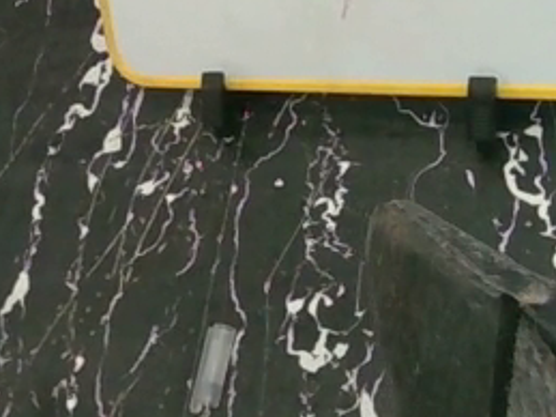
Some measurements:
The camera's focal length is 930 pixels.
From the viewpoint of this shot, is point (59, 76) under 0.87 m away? Yes.
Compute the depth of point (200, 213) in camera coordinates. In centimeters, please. 52.9
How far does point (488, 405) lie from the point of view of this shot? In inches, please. 4.1
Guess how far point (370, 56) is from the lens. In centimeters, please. 49.0
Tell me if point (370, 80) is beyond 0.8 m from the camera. No.
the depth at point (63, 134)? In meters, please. 0.597
